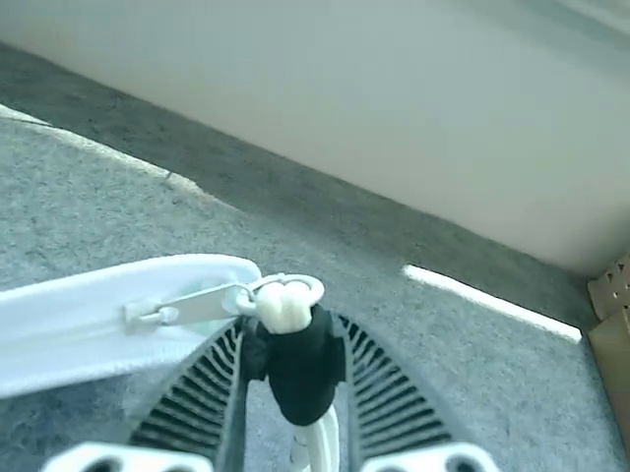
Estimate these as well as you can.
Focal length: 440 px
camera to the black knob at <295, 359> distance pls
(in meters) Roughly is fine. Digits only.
0.11
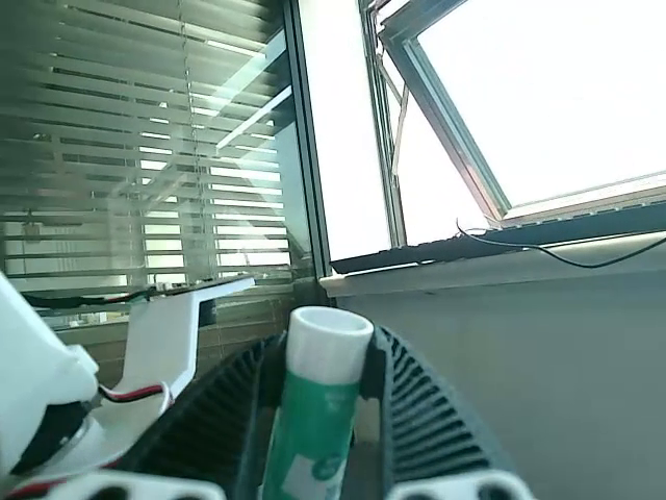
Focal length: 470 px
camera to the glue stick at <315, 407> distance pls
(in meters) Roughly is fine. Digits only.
0.12
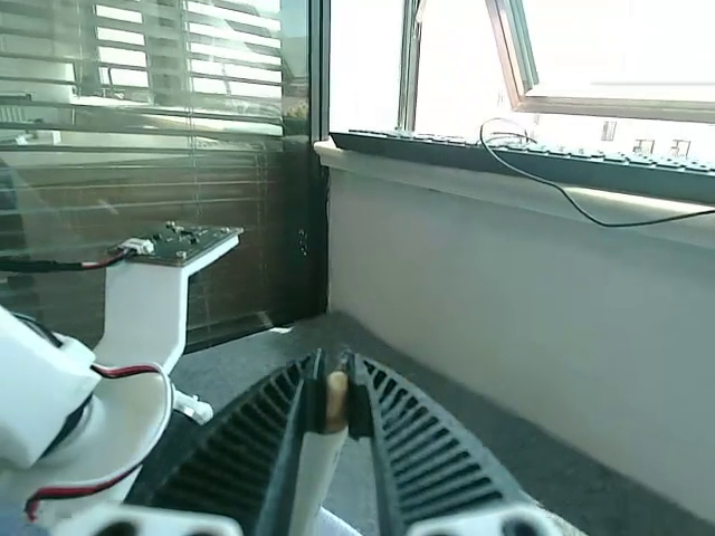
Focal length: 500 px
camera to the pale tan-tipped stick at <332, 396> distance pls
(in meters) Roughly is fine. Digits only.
0.12
